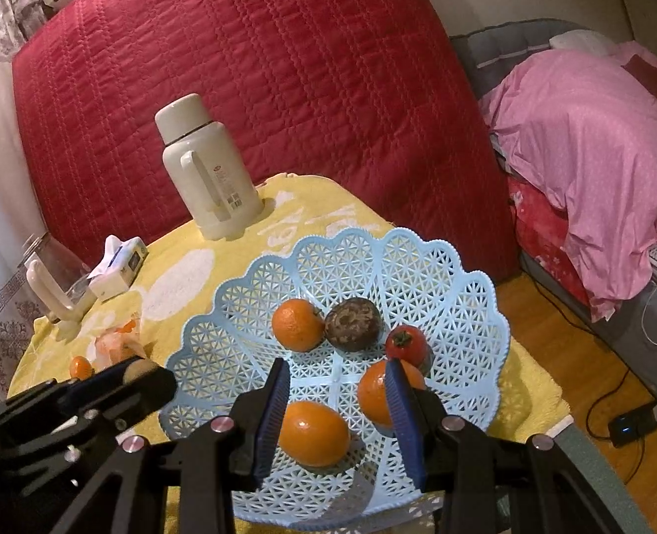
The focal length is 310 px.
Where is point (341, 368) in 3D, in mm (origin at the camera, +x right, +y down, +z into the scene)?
(9, 71, 206)

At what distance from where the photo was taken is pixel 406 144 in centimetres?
96.3

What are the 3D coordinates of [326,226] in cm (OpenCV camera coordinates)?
(-0.3, -5.2, 38.9)

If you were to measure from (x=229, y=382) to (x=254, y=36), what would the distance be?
1081 millimetres

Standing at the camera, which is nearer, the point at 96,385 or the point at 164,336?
the point at 96,385

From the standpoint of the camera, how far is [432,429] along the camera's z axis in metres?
0.073

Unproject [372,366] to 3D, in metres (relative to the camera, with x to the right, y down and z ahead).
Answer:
(0.025, 0.056, 0.165)

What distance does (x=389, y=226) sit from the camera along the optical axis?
36.0 cm

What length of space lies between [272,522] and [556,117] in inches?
44.37

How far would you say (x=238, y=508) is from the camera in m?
0.097

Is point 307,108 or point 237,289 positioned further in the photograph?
point 307,108

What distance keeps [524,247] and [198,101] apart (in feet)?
3.892

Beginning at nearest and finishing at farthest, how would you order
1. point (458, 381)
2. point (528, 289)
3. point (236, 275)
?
point (458, 381) < point (236, 275) < point (528, 289)

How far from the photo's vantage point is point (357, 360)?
0.207m

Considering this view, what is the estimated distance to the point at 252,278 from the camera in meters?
0.252

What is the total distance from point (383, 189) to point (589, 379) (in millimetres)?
947

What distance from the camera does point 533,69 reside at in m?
0.904

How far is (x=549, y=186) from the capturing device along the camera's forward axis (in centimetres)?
82.5

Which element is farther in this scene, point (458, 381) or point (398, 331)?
point (398, 331)

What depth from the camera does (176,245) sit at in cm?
54.8

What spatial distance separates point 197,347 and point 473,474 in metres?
0.207

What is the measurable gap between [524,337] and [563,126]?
0.732 metres

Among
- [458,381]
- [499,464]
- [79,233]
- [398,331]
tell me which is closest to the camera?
[499,464]
